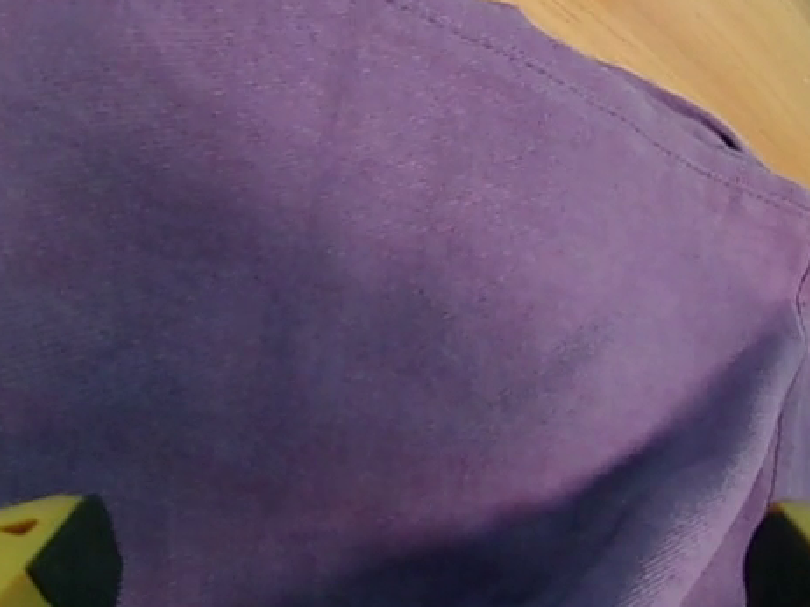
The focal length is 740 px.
does the gripper need to shift right to line up with the purple cloth seen at (360,237)
Yes or no? Answer: no
Robot self-check: advance 10 cm in gripper direction; still short of the purple cloth seen at (360,237)? Yes or no? Answer: no
